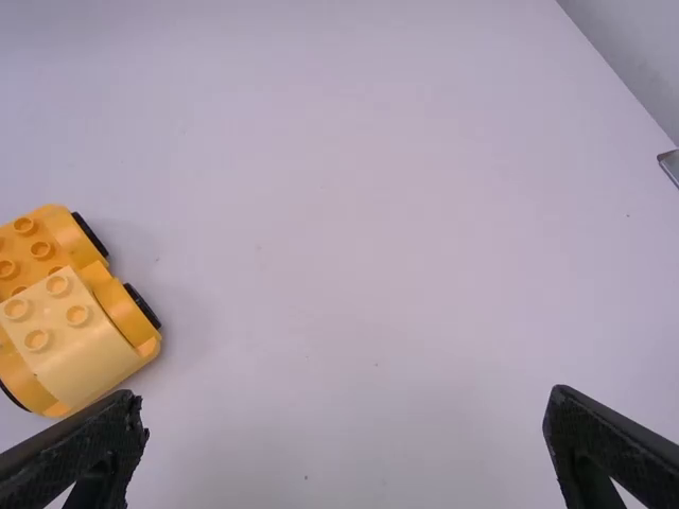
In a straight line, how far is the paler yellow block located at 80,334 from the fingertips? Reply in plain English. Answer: The paler yellow block located at 80,334 lies roughly 12.8 cm from the fingertips.
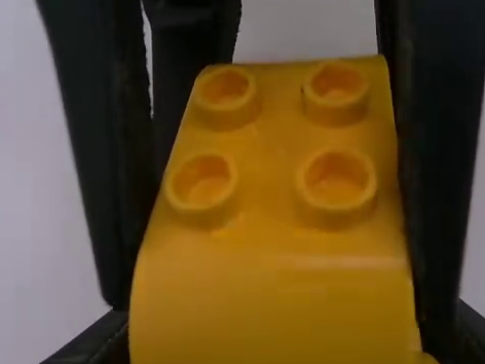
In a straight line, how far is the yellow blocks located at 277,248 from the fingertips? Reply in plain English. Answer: The yellow blocks located at 277,248 lies roughly 5.3 cm from the fingertips.
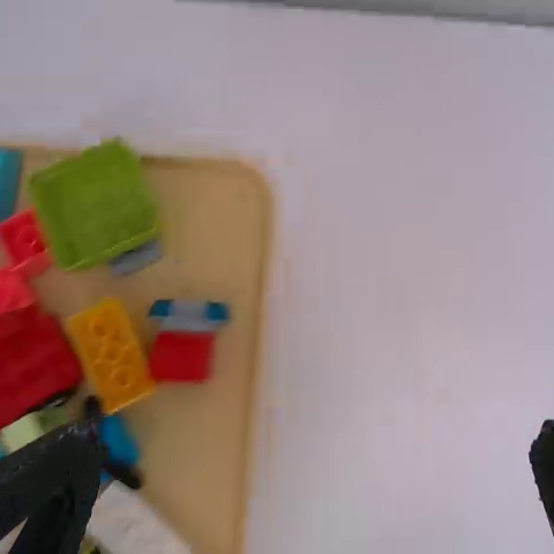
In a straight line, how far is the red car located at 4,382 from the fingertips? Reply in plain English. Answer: The red car located at 4,382 lies roughly 24.8 cm from the fingertips.
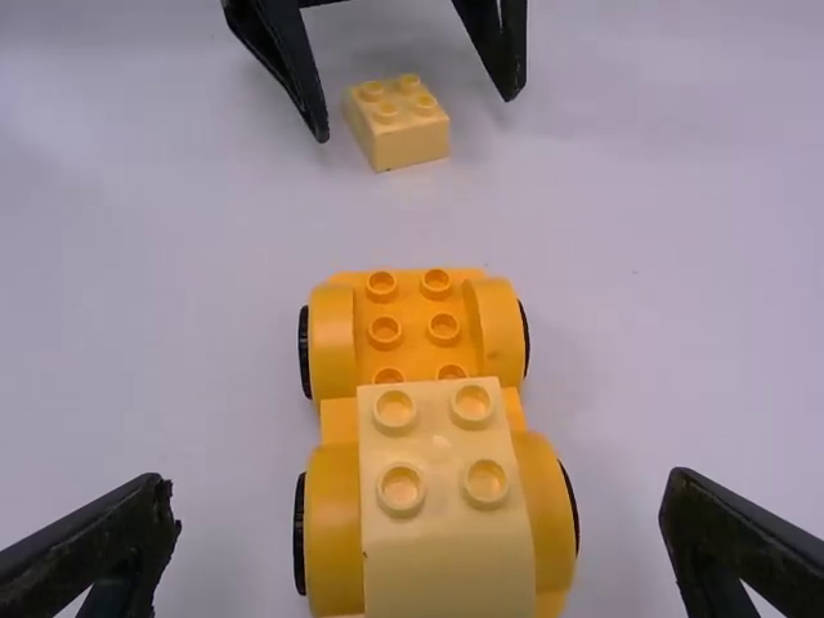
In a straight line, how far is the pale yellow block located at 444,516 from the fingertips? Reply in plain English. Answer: The pale yellow block located at 444,516 lies roughly 0.6 cm from the fingertips.
